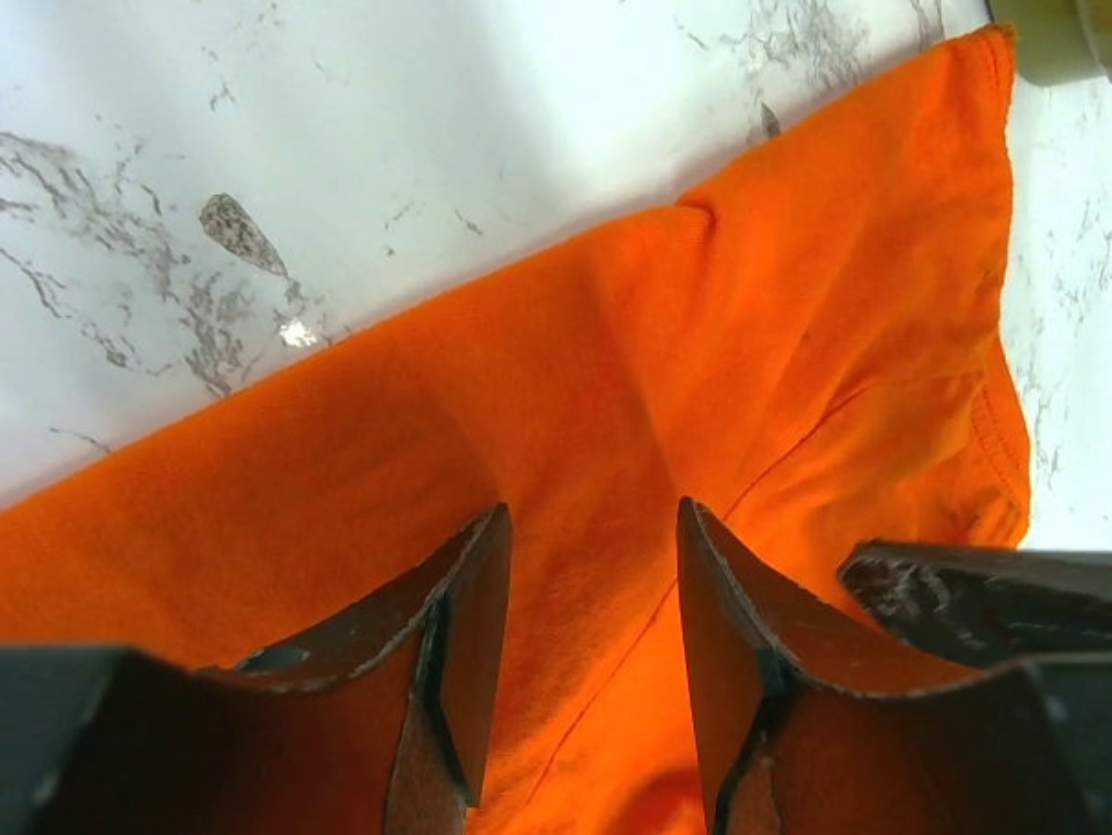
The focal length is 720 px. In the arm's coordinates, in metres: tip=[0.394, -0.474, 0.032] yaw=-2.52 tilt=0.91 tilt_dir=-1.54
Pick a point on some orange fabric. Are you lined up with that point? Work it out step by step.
Orange fabric: at (767, 347)
Spot straight below the gripper: (572, 510)
Gap right in the image: about 0.050 m
Gap up in the image: about 0.033 m
Image right, in the arm's axes = (cos(yaw), sin(yaw)) = (cos(-2.52), sin(-2.52)) = (-0.813, -0.582)
Image up, in the arm's axes = (-sin(yaw), cos(yaw)) = (0.582, -0.813)
Move = gap right * image right + gap up * image up = 0.050 * (-0.813, -0.582) + 0.033 * (0.582, -0.813) = (-0.021, -0.056) m
New position = tip + move = (0.394, -0.474) + (-0.021, -0.056) = (0.373, -0.530) m
Length of the move = sqrt((-0.021)^2 + (-0.056)^2) = 0.060 m
Lined up (within 0.02 m)? 0.060 >= 0.02, so no
